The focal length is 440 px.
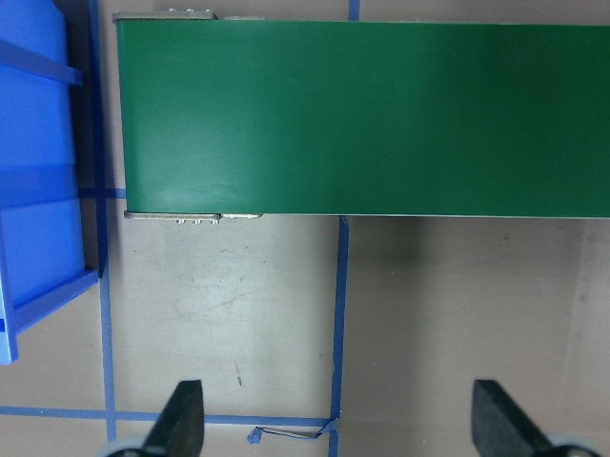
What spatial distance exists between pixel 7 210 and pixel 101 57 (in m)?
0.174

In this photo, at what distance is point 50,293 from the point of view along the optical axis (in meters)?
0.369

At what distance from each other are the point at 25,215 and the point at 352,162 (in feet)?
0.858

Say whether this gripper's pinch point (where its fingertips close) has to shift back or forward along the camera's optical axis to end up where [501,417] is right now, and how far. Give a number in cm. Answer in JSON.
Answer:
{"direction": "back", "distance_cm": 3.7}

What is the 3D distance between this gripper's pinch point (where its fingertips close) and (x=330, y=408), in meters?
0.338

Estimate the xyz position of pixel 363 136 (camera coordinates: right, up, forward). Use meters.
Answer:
(0.045, 0.076, 0.358)

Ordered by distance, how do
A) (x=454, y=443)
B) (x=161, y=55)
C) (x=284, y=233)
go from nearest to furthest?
1. (x=161, y=55)
2. (x=284, y=233)
3. (x=454, y=443)

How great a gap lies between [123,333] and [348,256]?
24.6 cm

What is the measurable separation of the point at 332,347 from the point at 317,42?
0.293 meters

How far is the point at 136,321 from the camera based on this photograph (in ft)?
1.498

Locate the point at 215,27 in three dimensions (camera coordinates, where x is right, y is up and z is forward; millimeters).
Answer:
(-71, 158, 342)

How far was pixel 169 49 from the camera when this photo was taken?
0.346 meters

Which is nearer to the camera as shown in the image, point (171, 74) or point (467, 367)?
point (171, 74)

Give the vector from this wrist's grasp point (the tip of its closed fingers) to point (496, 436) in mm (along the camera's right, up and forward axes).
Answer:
(42, -2, -33)

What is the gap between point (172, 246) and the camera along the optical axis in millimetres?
443

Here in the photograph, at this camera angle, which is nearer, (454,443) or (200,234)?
(200,234)

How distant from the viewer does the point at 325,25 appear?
1.123 ft

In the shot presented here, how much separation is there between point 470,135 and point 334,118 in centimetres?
11.1

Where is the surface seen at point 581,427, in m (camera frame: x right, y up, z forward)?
(0.295, -0.213, 0.473)

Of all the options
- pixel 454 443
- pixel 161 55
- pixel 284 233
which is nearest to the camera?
pixel 161 55

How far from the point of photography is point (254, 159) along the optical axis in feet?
1.184

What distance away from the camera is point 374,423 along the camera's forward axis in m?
0.474

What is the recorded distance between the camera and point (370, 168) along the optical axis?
1.186ft

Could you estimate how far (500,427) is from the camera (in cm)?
12.3

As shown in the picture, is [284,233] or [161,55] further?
[284,233]

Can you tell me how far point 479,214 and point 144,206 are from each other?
0.278 meters

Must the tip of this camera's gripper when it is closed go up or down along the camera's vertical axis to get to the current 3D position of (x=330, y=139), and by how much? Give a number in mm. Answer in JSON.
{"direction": "up", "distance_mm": 131}
